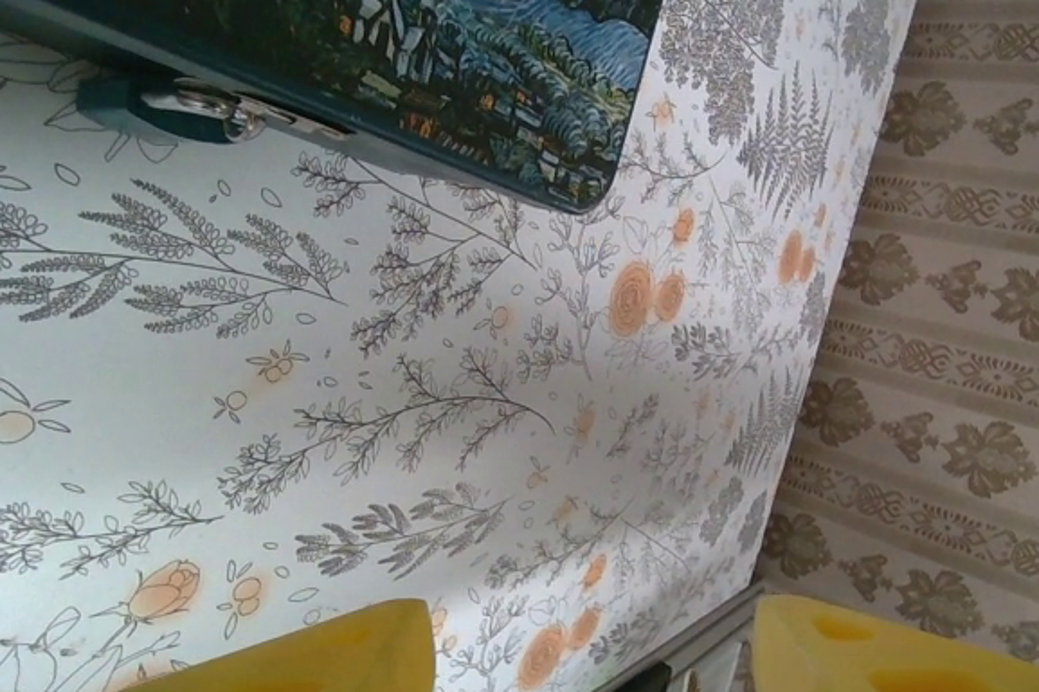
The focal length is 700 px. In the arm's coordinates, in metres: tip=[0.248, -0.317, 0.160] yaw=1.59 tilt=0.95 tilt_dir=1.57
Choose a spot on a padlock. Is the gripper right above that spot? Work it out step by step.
Padlock: at (189, 103)
Where the gripper would land: (110, 364)
Error right in the picture ≈ 0.015 m
Error up in the picture ≈ 0.061 m
Picture right, in the arm's axes = (cos(yaw), sin(yaw)) = (cos(1.59), sin(1.59)) = (-0.019, 1.000)
Picture up, in the arm's axes = (-sin(yaw), cos(yaw)) = (-1.000, -0.019)
Move = error right × picture right + error up × picture up = 0.015 × (-0.019, 1.000) + 0.061 × (-1.000, -0.019) = (-0.061, 0.014) m
Target = tip + move = (0.248, -0.317) + (-0.061, 0.014) = (0.187, -0.303) m
Distance to move = √((-0.061)² + 0.014²) = 0.063 m
Lined up (within 0.02 m)? 0.063 ≥ 0.02, so no
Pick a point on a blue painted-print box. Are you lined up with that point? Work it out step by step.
Blue painted-print box: at (488, 45)
Where the gripper would land: (110, 364)
Error right in the picture ≈ 0.059 m
Error up in the picture ≈ 0.069 m
Picture right, in the arm's axes = (cos(yaw), sin(yaw)) = (cos(1.59), sin(1.59)) = (-0.019, 1.000)
Picture up, in the arm's axes = (-sin(yaw), cos(yaw)) = (-1.000, -0.019)
Move = error right × picture right + error up × picture up = 0.059 × (-0.019, 1.000) + 0.069 × (-1.000, -0.019) = (-0.070, 0.058) m
Target = tip + move = (0.248, -0.317) + (-0.070, 0.058) = (0.178, -0.259) m
Distance to move = √((-0.070)² + 0.058²) = 0.091 m
Lined up (within 0.02 m)? 0.091 ≥ 0.02, so no
